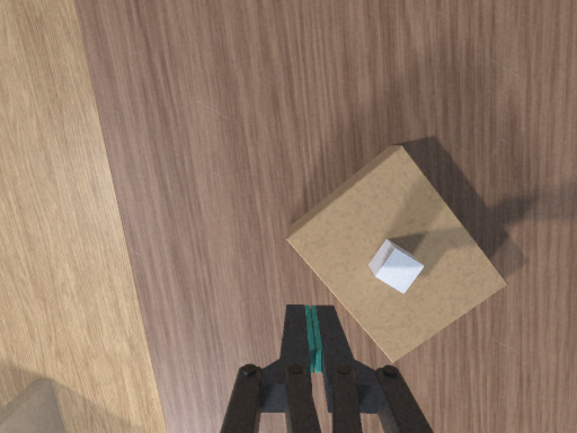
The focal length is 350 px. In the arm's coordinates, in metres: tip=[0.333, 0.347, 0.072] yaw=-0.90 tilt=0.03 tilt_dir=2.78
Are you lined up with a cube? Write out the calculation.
Cube: at (396, 266)
Where the gripper would land: (306, 262)
Error right in the image ≈ 0.056 m
Error up in the image ≈ 0.006 m
Image right, in the arm's axes = (cos(yaw), sin(yaw)) = (cos(-0.90), sin(-0.90)) = (0.622, -0.783)
Image up, in the arm's axes = (-sin(yaw), cos(yaw)) = (0.783, 0.622)
Move = error right × image right + error up × image up = 0.056 × (0.622, -0.783) + 0.006 × (0.783, 0.622) = (0.040, -0.040) m
Target = tip + move = (0.333, 0.347) + (0.040, -0.040) = (0.373, 0.307) m
Length of the move = √(0.040² + (-0.040)²) = 0.057 m
Lined up (within 0.02 m)? 0.057 ≥ 0.02, so no
